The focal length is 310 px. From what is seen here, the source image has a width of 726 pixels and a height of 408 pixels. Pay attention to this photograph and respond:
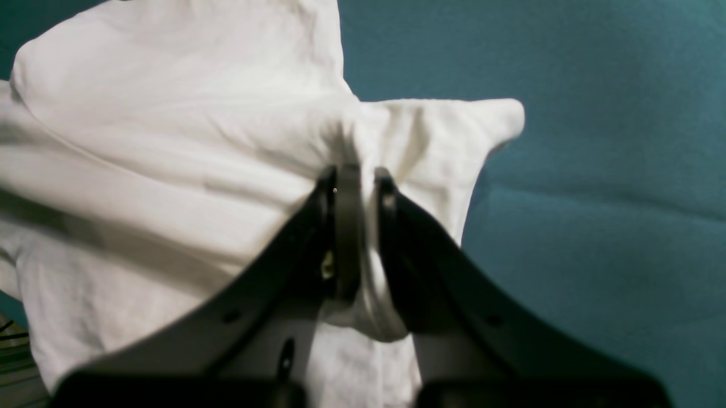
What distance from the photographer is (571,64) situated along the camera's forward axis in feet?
0.59

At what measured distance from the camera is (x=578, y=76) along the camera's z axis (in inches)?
7.05

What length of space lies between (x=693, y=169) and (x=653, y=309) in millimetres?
79

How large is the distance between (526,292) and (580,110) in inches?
4.27

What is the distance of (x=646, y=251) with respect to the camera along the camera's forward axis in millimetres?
165

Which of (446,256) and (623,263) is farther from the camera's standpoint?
(623,263)

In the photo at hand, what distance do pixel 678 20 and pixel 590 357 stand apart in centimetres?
23.3

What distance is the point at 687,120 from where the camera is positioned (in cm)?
16.8

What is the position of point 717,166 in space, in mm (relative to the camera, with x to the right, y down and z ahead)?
(191, -20, 164)

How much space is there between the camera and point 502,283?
175 millimetres

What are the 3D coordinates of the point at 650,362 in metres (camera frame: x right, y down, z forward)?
(0.150, 0.083, 0.160)

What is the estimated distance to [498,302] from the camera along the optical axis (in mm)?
60

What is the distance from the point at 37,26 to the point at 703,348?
1.638ft

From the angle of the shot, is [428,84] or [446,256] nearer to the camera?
[446,256]

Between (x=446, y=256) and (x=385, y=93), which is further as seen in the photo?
(x=385, y=93)

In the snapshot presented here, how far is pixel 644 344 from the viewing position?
0.16m

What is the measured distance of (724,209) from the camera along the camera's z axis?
16.1 centimetres

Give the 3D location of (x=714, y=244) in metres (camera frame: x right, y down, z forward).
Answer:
(0.185, 0.021, 0.161)

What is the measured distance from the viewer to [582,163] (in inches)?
6.85

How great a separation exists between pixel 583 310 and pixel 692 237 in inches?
2.72

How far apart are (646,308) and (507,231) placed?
8.0cm
